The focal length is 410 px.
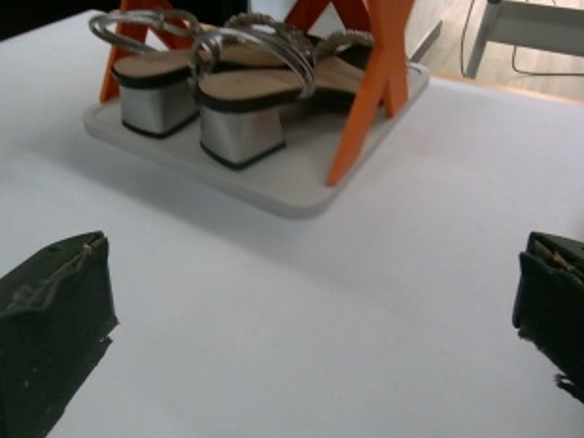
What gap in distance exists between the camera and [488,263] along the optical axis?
247 millimetres

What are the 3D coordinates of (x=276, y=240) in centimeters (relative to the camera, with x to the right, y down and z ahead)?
(-1.0, 1.4, 25.9)

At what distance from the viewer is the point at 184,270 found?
0.241 meters

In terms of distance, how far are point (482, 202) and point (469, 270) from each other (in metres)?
0.066

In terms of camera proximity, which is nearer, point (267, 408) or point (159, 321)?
point (267, 408)

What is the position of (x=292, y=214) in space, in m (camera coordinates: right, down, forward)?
(0.000, -0.003, 0.270)

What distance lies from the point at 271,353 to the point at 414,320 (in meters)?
0.078

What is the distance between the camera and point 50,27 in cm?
54.8

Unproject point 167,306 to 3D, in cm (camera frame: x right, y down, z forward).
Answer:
(-6.9, 4.8, 22.3)

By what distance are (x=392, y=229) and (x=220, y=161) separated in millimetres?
131

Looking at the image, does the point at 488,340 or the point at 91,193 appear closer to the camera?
the point at 488,340

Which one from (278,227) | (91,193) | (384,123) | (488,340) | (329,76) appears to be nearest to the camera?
(488,340)

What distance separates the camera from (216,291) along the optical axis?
0.231m

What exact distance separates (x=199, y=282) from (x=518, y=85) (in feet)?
6.375

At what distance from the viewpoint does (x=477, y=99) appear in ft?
1.287

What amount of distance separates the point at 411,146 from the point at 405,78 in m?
0.053

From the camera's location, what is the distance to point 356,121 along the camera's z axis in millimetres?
268

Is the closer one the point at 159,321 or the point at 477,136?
the point at 159,321

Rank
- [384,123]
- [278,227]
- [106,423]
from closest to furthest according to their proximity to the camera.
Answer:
[106,423] < [278,227] < [384,123]

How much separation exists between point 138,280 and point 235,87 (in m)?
0.142

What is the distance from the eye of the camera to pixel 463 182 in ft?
0.991

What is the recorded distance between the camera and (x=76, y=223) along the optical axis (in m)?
0.269

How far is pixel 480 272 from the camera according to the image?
0.242 metres
